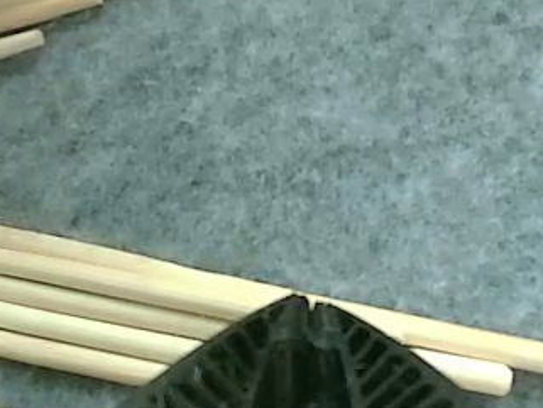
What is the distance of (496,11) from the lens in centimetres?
16.5

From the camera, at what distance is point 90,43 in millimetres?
196

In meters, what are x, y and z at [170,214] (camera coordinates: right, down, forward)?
(-0.022, 0.002, 0.173)

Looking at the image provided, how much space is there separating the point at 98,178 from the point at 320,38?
61 mm

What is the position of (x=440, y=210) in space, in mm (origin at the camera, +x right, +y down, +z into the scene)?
(35, 1, 155)

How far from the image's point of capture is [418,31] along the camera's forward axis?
0.169 metres

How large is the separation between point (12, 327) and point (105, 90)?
0.059m

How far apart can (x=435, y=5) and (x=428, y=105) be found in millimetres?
25

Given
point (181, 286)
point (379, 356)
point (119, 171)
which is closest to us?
point (379, 356)

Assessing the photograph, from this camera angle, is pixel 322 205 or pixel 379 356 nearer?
pixel 379 356

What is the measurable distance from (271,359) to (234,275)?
5.4cm

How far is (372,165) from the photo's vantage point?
16.2 cm

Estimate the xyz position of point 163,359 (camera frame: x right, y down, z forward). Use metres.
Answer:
(-0.021, 0.031, 0.158)

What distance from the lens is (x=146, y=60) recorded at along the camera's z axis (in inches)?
7.44

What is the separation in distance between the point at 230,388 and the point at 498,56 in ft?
0.321

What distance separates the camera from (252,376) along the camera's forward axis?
0.108 metres

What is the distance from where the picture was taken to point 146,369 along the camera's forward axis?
0.519 ft

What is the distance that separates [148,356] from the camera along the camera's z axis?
0.520 ft

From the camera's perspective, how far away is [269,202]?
16.6 centimetres

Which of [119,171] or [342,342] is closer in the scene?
[342,342]

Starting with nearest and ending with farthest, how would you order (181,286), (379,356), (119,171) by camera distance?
1. (379,356)
2. (181,286)
3. (119,171)

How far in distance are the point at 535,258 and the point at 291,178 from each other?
54mm

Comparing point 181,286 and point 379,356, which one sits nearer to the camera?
point 379,356
